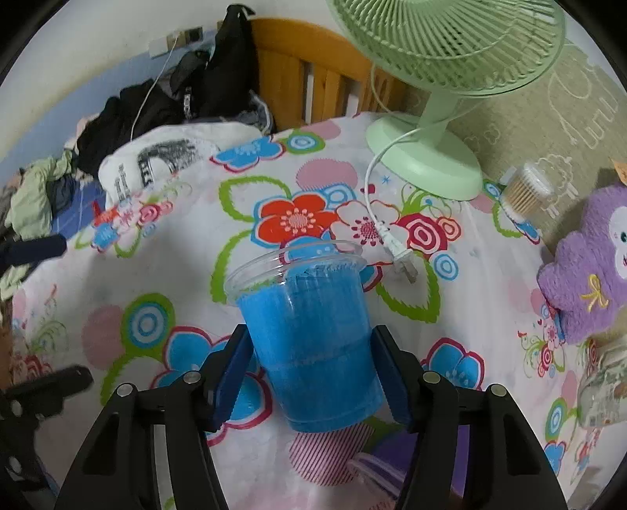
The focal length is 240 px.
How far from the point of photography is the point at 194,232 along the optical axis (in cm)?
19.3

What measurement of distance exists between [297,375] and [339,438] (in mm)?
76

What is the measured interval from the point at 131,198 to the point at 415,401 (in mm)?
303

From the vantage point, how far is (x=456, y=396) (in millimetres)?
62

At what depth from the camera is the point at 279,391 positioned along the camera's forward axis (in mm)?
101

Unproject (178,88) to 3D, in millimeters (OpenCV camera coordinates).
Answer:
(-405, -548, 493)

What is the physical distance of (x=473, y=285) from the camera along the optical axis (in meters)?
0.188

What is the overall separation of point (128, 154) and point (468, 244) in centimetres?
57.7

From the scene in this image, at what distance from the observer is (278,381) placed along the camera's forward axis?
0.100m

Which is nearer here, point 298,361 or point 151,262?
point 298,361

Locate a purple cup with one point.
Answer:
(388, 463)

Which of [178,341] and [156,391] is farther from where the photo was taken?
[178,341]

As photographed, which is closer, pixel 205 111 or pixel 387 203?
pixel 387 203

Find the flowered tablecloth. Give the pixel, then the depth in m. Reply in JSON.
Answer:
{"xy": [117, 274], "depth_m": 0.167}

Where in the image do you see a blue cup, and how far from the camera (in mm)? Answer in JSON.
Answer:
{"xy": [314, 337], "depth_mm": 95}

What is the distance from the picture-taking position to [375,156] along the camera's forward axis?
0.244 meters

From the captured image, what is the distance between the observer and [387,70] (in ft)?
0.532

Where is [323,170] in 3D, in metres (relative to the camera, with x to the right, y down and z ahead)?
(0.012, -0.103, 0.239)

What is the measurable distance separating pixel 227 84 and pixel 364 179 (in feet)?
2.112

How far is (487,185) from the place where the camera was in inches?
10.45
